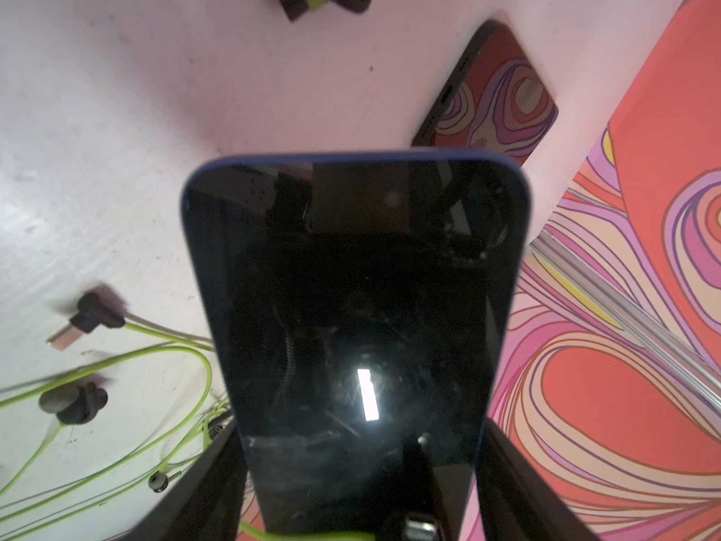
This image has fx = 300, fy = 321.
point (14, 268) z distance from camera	9.0 cm
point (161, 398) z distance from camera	18.6 cm
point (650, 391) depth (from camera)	54.5 cm
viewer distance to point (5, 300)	9.4 cm
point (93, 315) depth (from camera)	11.0 cm
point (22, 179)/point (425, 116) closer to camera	Point (22, 179)
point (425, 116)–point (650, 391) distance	67.2 cm
